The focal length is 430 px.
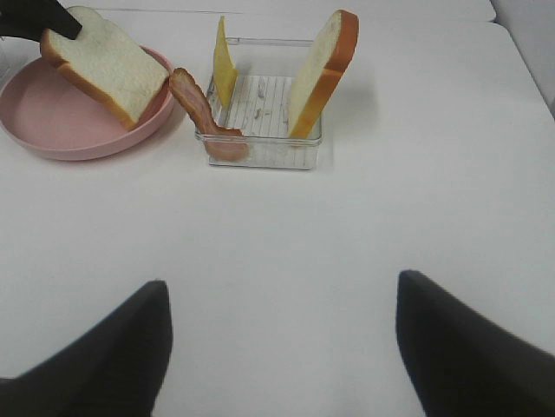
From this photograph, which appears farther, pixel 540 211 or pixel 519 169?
pixel 519 169

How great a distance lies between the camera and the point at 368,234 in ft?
1.390

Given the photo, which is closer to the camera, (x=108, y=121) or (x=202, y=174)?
(x=202, y=174)

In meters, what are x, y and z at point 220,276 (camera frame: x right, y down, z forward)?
(-0.052, 0.077, 0.397)

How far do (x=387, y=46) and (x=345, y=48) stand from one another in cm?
24.9

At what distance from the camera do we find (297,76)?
527 millimetres

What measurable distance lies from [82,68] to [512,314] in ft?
1.572

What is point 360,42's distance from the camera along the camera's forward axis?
0.640 meters

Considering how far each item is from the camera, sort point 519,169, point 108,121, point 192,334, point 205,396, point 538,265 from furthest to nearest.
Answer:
point 108,121 > point 519,169 > point 538,265 > point 192,334 > point 205,396

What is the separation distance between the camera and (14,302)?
1.259ft

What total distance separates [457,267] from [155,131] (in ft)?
1.190

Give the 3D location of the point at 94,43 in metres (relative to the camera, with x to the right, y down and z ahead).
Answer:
(-0.202, -0.164, 0.484)

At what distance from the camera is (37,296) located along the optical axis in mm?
388

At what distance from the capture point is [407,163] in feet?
1.588

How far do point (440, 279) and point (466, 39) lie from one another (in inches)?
16.15

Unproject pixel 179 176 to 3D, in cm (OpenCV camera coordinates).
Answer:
(-10.7, -1.7, 47.6)

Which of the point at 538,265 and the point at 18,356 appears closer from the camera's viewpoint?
the point at 18,356

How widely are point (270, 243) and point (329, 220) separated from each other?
66mm

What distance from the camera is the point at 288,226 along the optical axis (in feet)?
1.416

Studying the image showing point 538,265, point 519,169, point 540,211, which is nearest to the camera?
point 538,265

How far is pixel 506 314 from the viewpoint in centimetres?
37.1

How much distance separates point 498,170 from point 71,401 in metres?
0.495

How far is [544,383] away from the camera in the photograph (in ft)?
0.218
